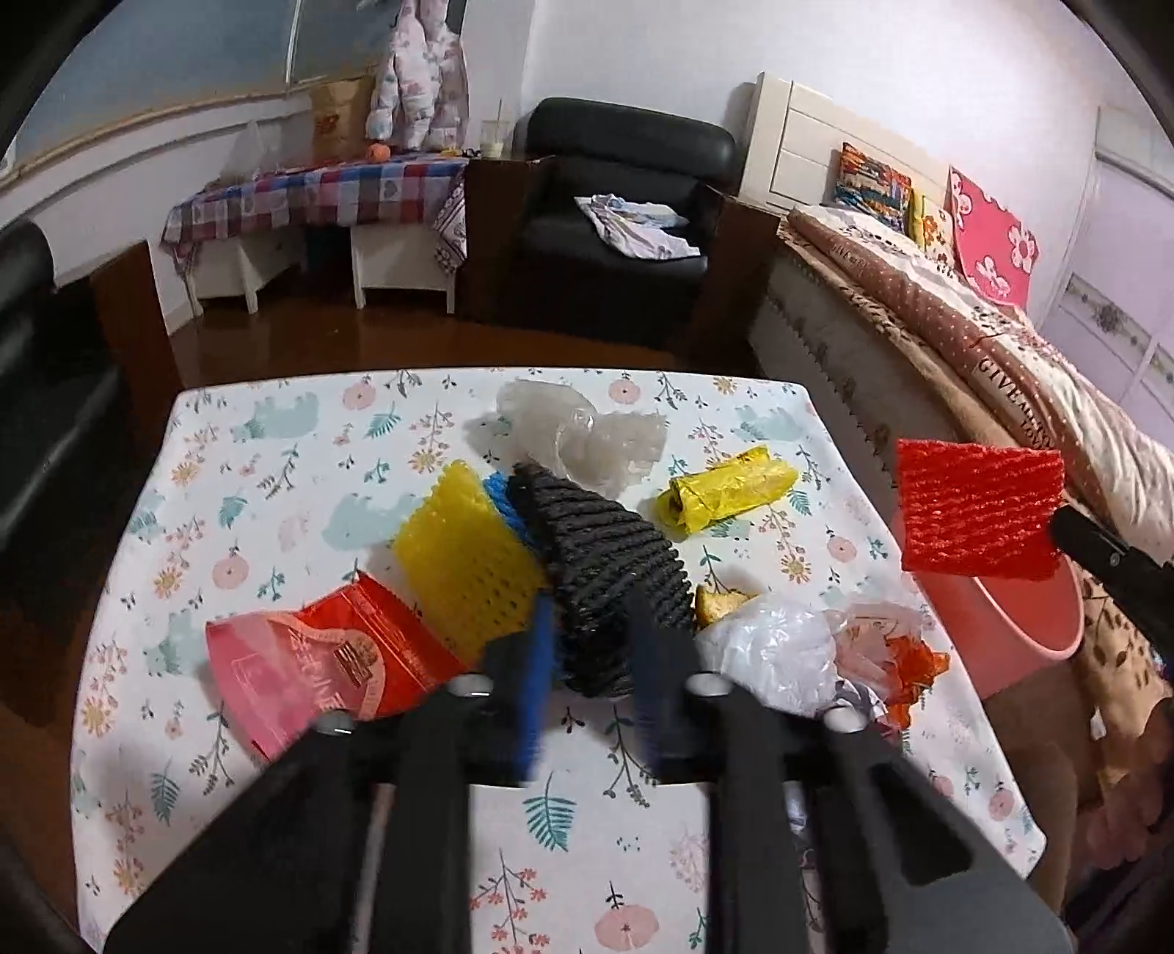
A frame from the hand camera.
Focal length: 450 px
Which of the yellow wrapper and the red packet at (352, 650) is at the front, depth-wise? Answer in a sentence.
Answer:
The red packet is the nearer one.
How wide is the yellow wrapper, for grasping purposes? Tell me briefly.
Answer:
3.0 centimetres, roughly.
